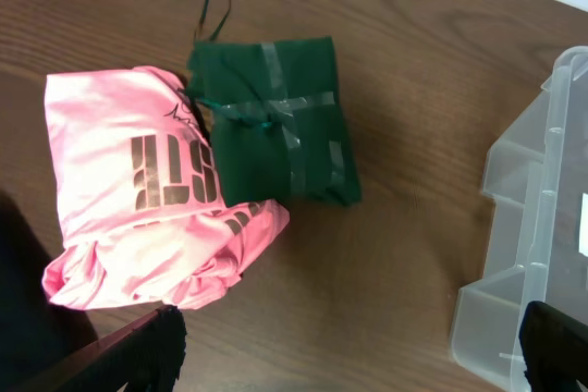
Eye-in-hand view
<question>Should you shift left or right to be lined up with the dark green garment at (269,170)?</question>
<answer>left</answer>
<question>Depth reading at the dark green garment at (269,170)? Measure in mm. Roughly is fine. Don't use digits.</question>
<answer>two hundred ninety-one millimetres</answer>
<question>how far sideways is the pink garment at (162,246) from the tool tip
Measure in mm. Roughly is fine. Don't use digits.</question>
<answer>left one hundred forty millimetres</answer>
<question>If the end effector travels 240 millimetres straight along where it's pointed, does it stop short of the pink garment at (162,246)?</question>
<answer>no</answer>
